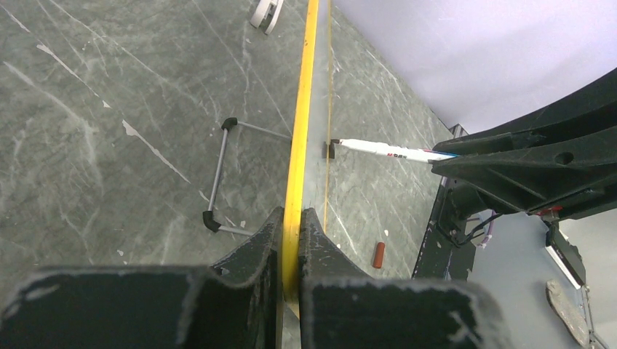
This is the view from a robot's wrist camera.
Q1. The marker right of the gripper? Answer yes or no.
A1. yes

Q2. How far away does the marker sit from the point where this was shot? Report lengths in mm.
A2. 239 mm

